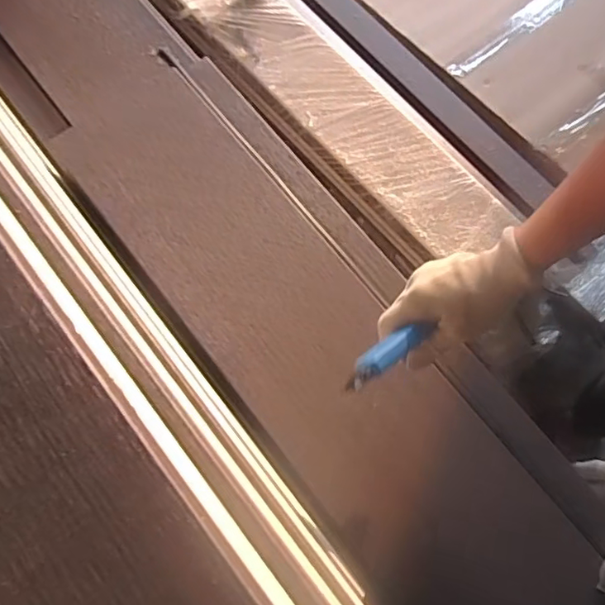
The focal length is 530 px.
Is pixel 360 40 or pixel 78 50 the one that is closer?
pixel 78 50

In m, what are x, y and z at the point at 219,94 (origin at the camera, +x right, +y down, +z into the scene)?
(-0.094, -0.249, 0.705)

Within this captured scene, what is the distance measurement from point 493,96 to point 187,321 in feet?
2.69

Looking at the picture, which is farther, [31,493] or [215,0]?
[215,0]

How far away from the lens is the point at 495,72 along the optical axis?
1104 mm

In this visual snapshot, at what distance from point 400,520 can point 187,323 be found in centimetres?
30.3

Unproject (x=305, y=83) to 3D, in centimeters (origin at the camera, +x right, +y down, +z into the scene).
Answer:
(1.3, -34.3, 89.4)

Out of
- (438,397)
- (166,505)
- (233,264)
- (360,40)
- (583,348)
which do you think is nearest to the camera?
(166,505)

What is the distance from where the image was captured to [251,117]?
0.69 meters

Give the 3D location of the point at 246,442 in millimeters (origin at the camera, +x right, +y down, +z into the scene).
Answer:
(-52, 139, 528)

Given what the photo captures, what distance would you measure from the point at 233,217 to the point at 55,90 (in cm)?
31.9

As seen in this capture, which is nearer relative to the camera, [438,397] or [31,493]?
[31,493]

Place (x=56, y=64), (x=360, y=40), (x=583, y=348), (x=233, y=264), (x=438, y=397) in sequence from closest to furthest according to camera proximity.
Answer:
(x=438, y=397) → (x=233, y=264) → (x=56, y=64) → (x=583, y=348) → (x=360, y=40)

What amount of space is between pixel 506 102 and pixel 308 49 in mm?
428

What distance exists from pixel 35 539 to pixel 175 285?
41.9cm

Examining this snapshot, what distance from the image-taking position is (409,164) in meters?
0.82

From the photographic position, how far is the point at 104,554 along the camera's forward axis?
199 millimetres

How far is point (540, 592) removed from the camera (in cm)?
104.0

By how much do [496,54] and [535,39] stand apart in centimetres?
9.7

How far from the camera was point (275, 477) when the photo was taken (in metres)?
0.52

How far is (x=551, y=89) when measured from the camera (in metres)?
1.08

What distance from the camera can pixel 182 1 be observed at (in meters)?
0.95

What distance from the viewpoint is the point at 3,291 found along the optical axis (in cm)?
24.6
